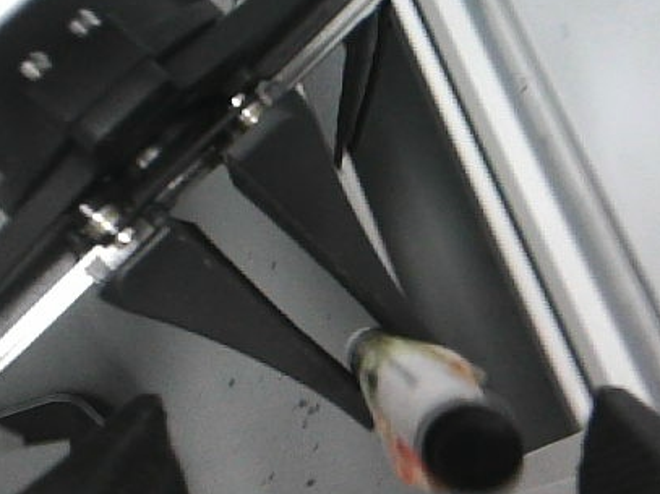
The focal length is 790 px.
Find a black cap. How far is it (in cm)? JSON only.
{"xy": [471, 446], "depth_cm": 12.9}
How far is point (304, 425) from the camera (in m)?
1.110
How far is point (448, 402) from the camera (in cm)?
13.4
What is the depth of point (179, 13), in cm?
16.8
